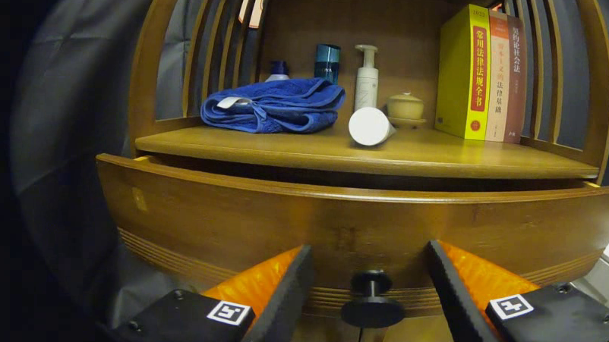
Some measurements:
The countertop seen at x=362, y=154 has a depth from the camera of 220 millimeters.
Measured from the camera, the spot at pixel x=241, y=163 is 236 millimeters away.
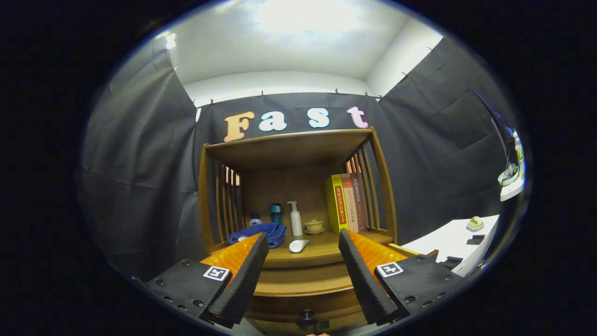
The white tube seen at x=298, y=245 has a depth from the camera of 434 millimeters.
Measured from the camera, the spot at pixel x=416, y=118 is 1164 millimeters away.
